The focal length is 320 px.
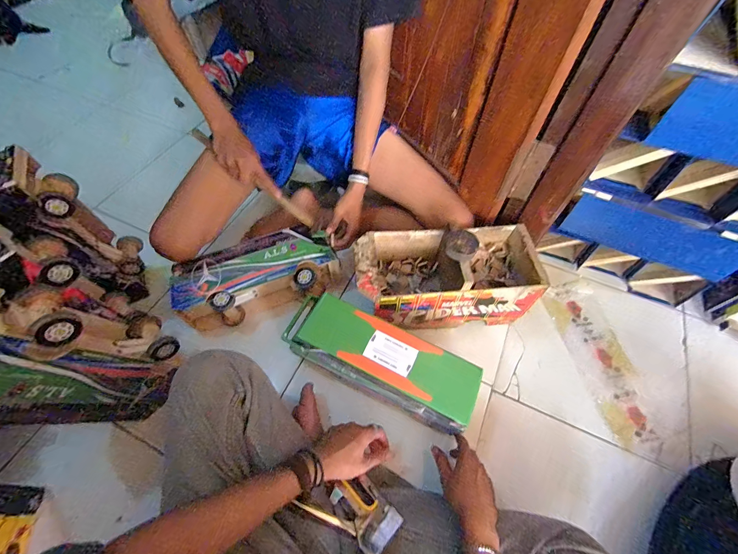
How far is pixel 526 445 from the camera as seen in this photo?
25.87 inches

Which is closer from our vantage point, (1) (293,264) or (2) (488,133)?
(2) (488,133)

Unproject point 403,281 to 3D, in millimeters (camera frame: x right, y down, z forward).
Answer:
(80, 11, 743)

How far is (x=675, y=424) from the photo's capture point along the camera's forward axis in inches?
26.86

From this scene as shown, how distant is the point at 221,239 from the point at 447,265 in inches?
25.40

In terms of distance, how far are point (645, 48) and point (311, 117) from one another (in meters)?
0.59

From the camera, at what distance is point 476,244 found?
0.61 metres

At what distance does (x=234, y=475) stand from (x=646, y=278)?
3.225ft

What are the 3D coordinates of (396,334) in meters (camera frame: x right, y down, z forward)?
(0.050, 0.104, 0.585)

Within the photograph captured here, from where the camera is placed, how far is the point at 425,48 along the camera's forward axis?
66.2cm

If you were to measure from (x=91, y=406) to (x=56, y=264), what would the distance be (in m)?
0.23

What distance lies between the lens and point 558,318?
0.80 meters

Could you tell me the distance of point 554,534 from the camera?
0.45 meters

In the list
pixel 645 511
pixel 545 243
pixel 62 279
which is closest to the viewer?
pixel 62 279

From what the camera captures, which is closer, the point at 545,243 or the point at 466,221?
the point at 466,221

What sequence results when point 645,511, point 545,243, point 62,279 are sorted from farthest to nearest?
point 545,243
point 645,511
point 62,279

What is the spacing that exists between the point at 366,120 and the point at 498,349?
59.3cm

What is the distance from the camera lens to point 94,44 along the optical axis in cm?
136.8

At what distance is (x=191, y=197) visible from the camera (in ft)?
2.24

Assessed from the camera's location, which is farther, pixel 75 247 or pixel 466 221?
pixel 466 221

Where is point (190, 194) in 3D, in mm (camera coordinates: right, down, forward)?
(-379, -174, 680)

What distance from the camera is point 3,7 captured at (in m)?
1.55

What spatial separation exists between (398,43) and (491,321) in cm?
64.3
